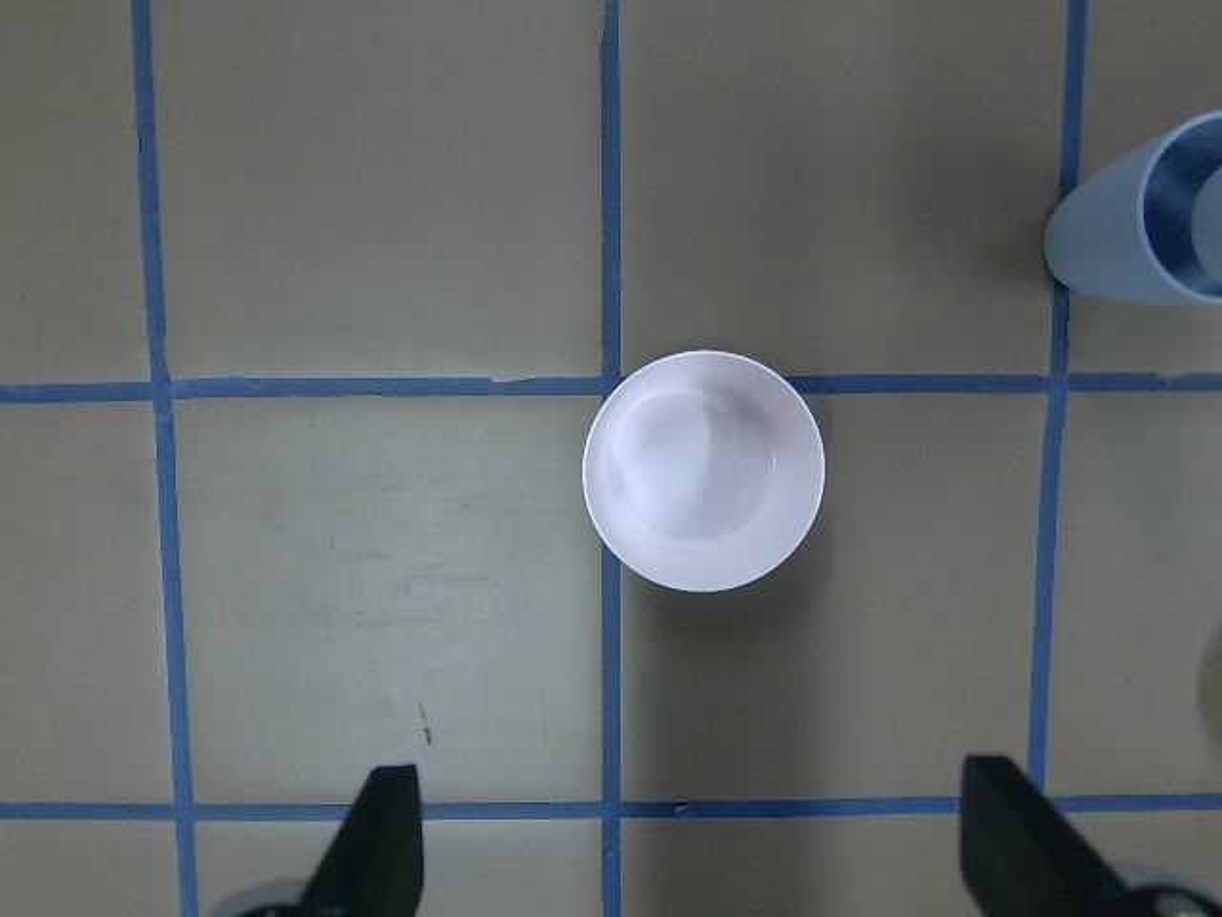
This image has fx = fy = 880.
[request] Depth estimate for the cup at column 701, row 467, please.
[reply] 47.4 cm.
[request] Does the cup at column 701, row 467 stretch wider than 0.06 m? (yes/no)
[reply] Yes.
